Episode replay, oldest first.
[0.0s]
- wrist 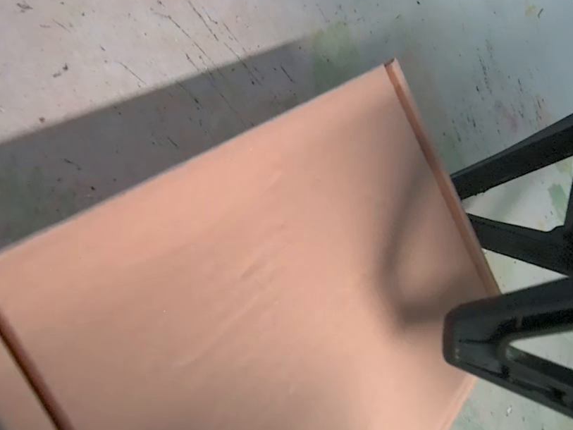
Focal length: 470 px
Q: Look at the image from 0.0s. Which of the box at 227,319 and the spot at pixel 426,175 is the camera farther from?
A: The spot at pixel 426,175.
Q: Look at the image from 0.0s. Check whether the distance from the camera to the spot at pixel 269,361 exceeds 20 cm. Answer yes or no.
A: No.
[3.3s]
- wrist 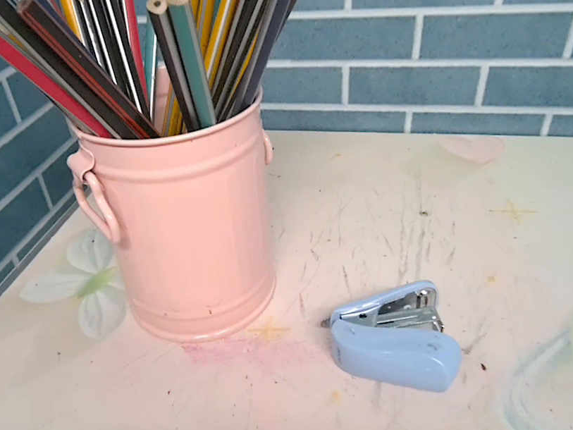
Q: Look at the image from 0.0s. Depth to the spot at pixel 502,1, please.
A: 37.0 cm.
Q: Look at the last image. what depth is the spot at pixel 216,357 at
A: 25.5 cm.
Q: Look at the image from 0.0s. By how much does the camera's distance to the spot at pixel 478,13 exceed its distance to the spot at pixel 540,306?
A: 22.0 cm.
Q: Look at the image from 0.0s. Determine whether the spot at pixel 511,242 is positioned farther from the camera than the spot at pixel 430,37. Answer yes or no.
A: No.
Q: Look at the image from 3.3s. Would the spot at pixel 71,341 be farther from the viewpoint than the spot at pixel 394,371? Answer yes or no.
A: Yes.
